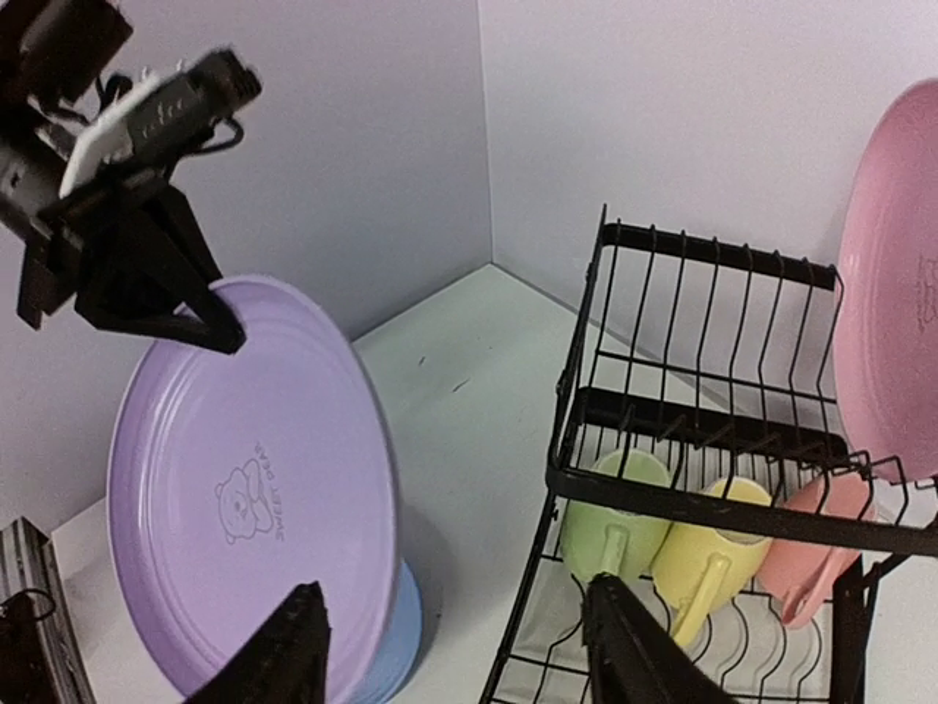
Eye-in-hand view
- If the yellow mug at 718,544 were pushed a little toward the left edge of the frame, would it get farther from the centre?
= no
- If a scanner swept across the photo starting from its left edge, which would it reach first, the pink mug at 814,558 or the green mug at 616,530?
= the green mug
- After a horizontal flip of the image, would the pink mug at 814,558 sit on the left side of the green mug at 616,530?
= yes
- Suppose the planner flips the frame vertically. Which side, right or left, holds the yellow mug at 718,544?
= right
